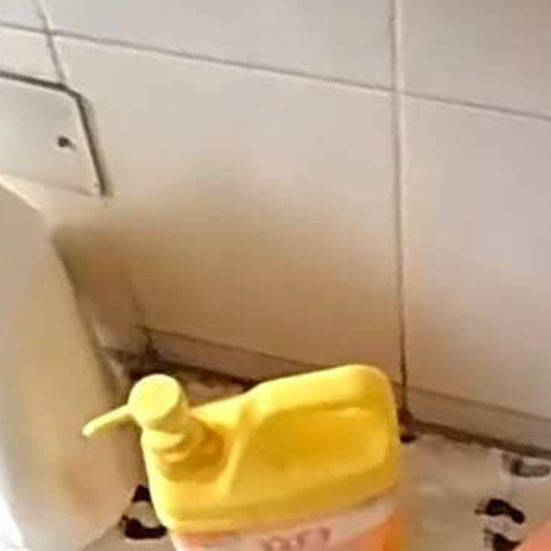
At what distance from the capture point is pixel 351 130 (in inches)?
26.82

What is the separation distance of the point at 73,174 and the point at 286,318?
185 millimetres

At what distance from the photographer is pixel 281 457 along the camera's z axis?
0.687 meters

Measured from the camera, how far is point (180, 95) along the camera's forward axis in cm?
69.8

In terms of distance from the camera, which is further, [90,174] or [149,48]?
[90,174]

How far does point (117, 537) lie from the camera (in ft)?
2.931

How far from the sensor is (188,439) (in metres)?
0.687

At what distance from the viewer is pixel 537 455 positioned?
90.1 centimetres

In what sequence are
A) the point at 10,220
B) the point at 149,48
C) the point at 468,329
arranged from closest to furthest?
the point at 149,48
the point at 10,220
the point at 468,329

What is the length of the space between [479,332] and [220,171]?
21.8 centimetres

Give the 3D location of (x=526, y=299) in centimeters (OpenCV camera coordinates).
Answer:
(17.0, 1.6, 82.3)

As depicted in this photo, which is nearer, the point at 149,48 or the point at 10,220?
the point at 149,48

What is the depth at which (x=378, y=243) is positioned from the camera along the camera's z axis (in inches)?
30.39

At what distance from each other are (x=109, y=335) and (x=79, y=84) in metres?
0.282

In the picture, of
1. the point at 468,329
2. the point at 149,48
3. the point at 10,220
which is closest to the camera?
the point at 149,48

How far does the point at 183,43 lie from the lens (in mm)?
658

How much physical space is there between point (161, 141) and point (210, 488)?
0.210 meters

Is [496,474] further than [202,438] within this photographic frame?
Yes

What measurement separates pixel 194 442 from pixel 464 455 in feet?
0.941

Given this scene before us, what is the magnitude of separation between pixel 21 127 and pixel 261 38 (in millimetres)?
201

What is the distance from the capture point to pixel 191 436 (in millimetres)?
692

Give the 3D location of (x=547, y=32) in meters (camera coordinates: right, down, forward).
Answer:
(0.156, -0.140, 0.695)

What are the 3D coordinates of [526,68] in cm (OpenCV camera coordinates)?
(14.9, -12.3, 71.9)
